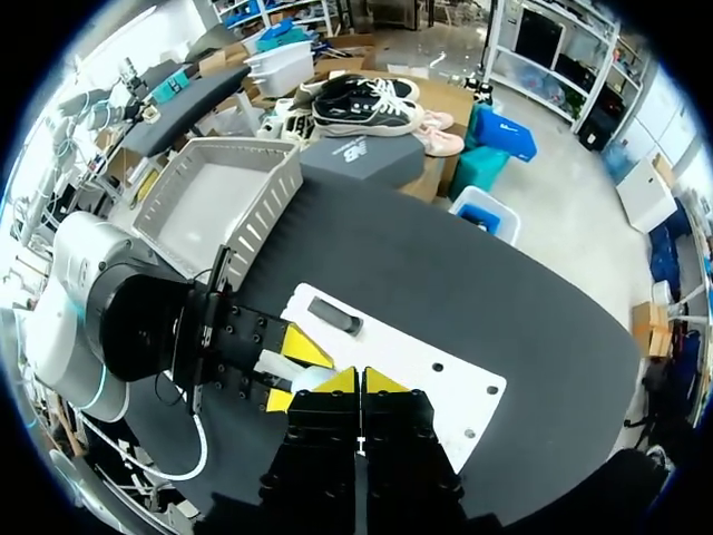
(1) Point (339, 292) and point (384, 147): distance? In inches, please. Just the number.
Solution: 17.2
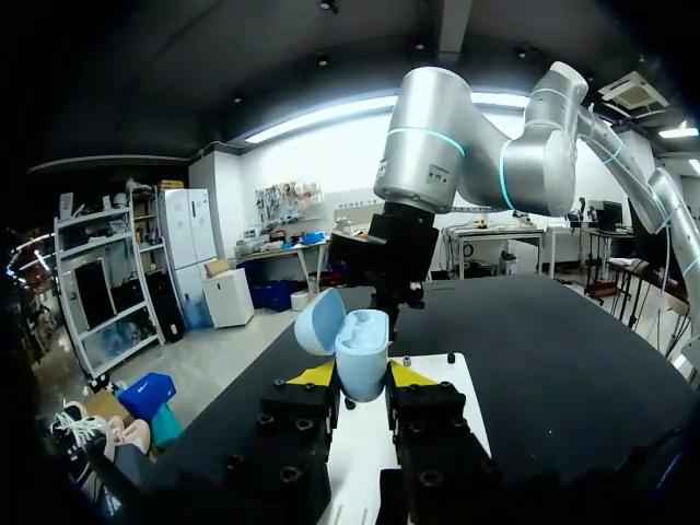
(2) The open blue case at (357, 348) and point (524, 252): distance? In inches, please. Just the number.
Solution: 133.4
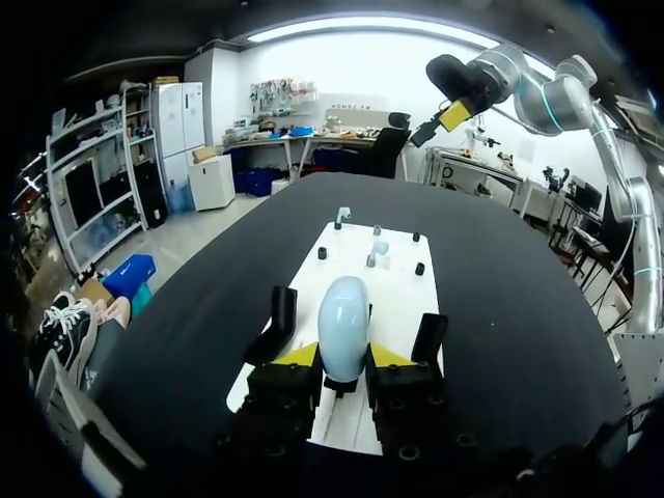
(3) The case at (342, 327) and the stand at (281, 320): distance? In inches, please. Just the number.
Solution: 3.7
